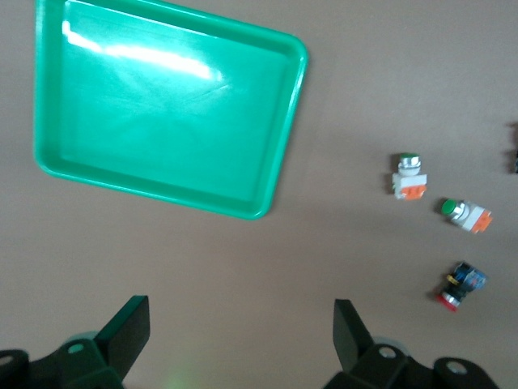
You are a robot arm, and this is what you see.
Suppose you drive the end effector forward by 7 in. Would you still come up short of the green cap near [450, 204]?
[A] Yes
[B] No
A
Please give the horizontal and the vertical move that line up the jaws with the green tray near [166, 101].
[A] left: 4.8 in and down: 6.7 in
[B] right: 4.8 in and up: 6.7 in
[C] left: 4.8 in and up: 6.7 in
[D] right: 4.8 in and down: 6.7 in
C
sideways + vertical offset from gripper axis to the green cap near [450, 204]
[A] left: 11.6 in and down: 1.0 in
[B] left: 11.6 in and up: 1.0 in
[C] right: 11.6 in and up: 1.0 in
[D] right: 11.6 in and down: 1.0 in
C
In gripper-forward terms, how far away is the green tray near [166, 101] from the tips?
[A] 11.2 in
[B] 19.3 in
[C] 6.5 in
A
